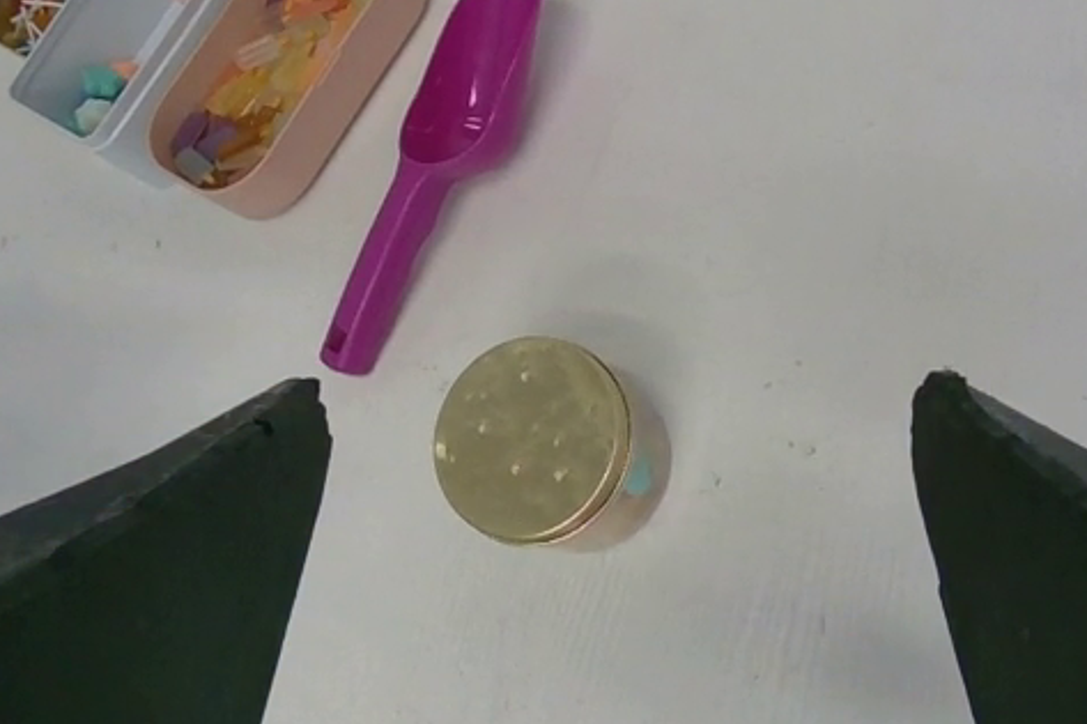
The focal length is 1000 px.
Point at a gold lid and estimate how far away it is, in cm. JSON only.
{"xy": [532, 430], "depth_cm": 39.3}
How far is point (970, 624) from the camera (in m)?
0.123
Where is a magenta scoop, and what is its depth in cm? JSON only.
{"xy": [463, 113], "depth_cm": 50.8}
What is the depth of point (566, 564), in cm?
44.1
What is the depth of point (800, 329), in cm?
44.2
